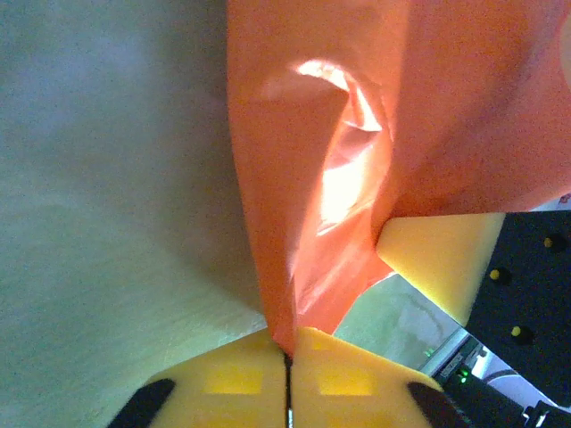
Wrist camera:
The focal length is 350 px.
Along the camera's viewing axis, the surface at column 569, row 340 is 97 millimetres out.
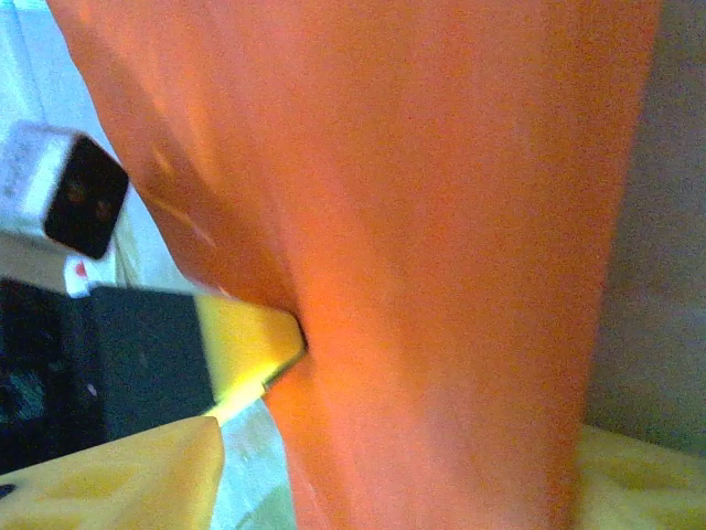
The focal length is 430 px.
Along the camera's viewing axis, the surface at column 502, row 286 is 88 millimetres out.
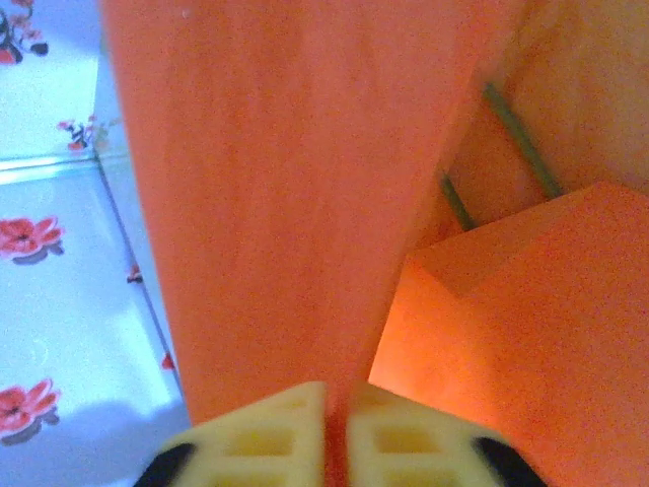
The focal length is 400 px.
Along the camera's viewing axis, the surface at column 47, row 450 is 601 millimetres out.
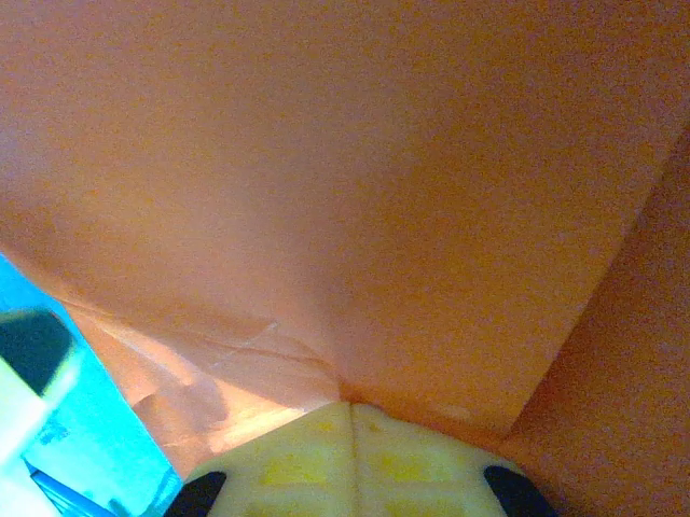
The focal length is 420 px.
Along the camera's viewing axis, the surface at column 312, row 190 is 84 millimetres out.
